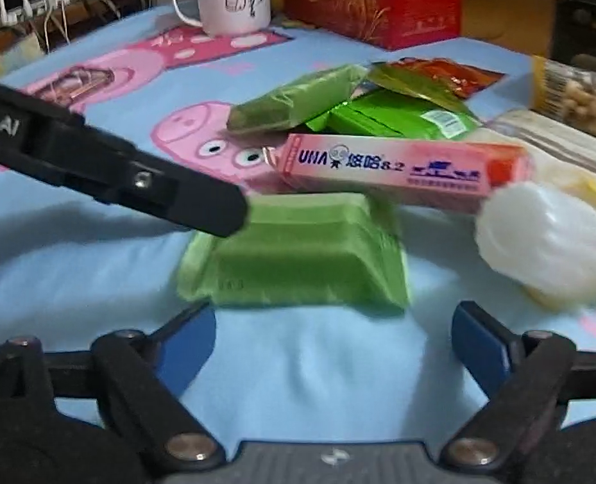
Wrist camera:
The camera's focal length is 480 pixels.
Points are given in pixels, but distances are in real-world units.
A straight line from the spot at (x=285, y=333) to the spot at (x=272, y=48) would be 359 mm long.
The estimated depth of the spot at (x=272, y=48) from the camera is 454 mm.
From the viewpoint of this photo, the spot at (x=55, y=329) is 192 mm away.
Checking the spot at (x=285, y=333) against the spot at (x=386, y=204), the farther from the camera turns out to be the spot at (x=386, y=204).
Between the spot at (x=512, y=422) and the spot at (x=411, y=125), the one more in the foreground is the spot at (x=512, y=422).
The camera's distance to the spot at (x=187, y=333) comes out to 118 mm.
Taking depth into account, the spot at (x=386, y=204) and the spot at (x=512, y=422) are 159 mm apart.
